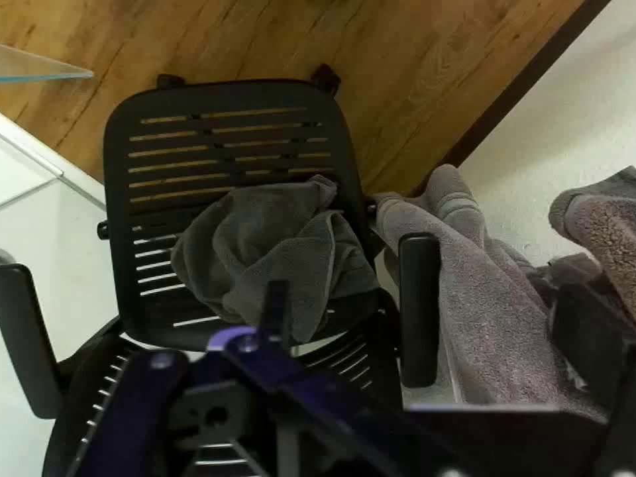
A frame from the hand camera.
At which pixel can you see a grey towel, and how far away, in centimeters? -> column 269, row 244, 83.5 centimetres
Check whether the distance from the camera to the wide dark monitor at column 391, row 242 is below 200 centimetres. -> can't see any wide dark monitor
